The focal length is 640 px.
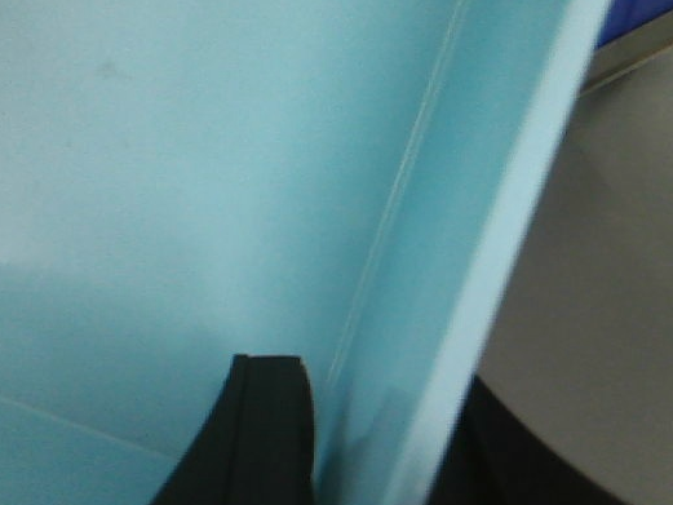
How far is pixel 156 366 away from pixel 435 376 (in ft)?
0.357

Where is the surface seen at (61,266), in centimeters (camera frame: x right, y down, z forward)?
(-6.9, 0.3, 16.2)

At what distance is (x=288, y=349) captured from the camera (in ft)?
0.530

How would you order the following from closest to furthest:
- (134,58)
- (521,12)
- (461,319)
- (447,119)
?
(461,319) < (521,12) < (447,119) < (134,58)

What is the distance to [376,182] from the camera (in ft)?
0.511

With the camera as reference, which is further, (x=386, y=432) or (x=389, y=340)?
(x=389, y=340)

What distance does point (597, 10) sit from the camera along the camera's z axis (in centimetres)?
7.6

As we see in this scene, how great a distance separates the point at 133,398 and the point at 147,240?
0.136 feet

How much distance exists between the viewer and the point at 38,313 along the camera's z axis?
0.165 meters

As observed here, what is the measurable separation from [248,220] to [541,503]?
10.9 centimetres

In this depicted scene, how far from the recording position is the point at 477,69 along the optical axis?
0.118 m

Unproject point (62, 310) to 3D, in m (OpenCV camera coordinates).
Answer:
(-0.070, 0.015, 0.165)

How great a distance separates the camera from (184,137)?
0.523ft

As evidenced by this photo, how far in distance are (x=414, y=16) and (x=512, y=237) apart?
0.295ft

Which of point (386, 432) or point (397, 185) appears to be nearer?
point (386, 432)

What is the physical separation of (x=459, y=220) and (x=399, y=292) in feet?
0.095

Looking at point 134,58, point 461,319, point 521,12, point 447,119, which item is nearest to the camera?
point 461,319

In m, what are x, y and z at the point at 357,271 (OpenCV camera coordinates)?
(0.005, 0.005, 0.158)

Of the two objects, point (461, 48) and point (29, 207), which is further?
point (29, 207)

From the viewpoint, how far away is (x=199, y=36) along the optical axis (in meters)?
0.152

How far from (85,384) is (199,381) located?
29mm

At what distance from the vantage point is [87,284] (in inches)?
6.42

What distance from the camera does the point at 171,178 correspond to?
0.161 m
